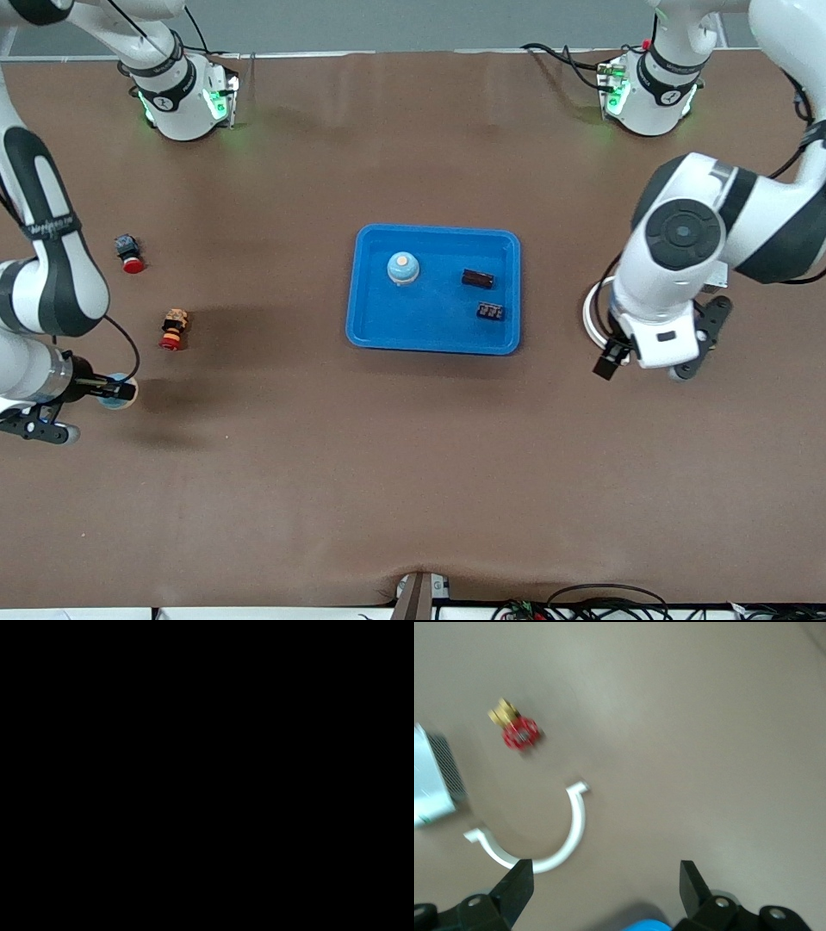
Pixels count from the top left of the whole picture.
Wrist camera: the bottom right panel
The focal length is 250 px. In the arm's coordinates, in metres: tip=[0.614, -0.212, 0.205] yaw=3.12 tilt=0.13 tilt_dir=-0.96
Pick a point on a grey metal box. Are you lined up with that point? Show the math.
Grey metal box: pixel (433, 783)
Where the gripper would land: (626, 822)
Gap right in the picture ≈ -0.277 m
Gap up in the picture ≈ 0.064 m
Picture right, in the arm's axes = (cos(yaw), sin(yaw)) = (cos(3.12), sin(3.12)) = (-1.000, 0.022)
Picture up, in the arm's axes = (-sin(yaw), cos(yaw)) = (-0.022, -1.000)
Move = gap right × picture right + gap up × picture up = -0.277 × (-1.000, 0.022) + 0.064 × (-0.022, -1.000) = (0.276, -0.070) m
Goal = tip + move = (0.614, -0.212) + (0.276, -0.070) = (0.890, -0.282) m
Length of the move = √(0.276² + (-0.070)²) = 0.285 m
Lined up (within 0.02 m)? 0.285 ≥ 0.02, so no
